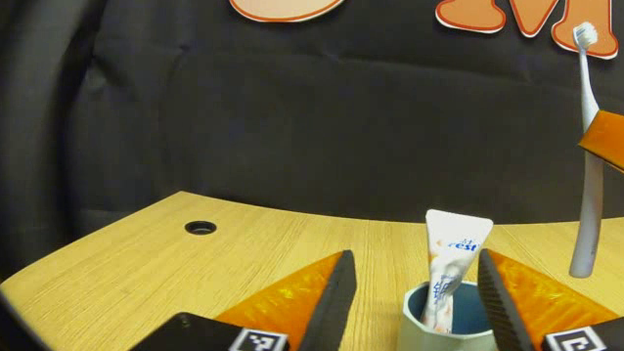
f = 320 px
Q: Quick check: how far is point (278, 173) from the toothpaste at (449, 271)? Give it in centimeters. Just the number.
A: 48.9
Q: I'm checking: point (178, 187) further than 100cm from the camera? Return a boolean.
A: false
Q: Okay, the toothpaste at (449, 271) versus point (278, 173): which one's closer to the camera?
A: toothpaste at (449, 271)
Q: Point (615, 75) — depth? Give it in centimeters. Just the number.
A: 36.4
